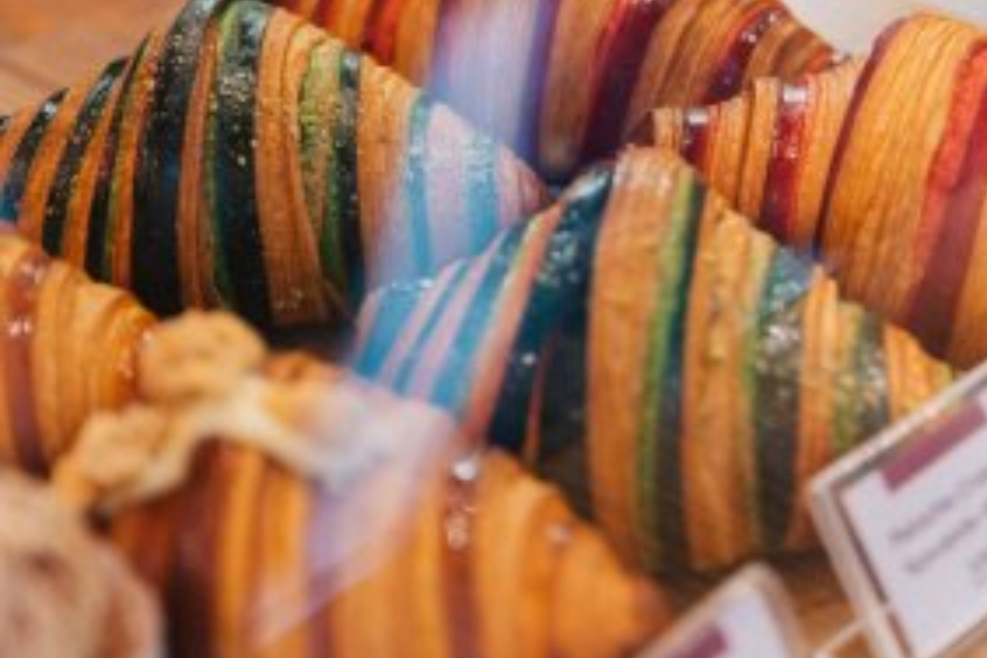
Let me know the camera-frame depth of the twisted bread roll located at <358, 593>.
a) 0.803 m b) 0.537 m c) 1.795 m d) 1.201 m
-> a) 0.803 m
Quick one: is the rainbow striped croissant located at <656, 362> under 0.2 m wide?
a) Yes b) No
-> a) Yes
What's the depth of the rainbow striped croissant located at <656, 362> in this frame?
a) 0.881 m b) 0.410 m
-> a) 0.881 m
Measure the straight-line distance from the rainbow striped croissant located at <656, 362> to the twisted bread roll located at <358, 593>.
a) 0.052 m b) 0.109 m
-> b) 0.109 m
